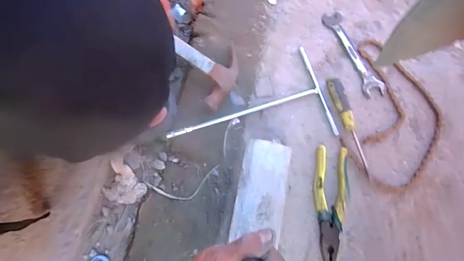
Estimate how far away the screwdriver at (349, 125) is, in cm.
51.3
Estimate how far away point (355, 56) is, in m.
0.557
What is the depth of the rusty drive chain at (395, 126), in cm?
52.7
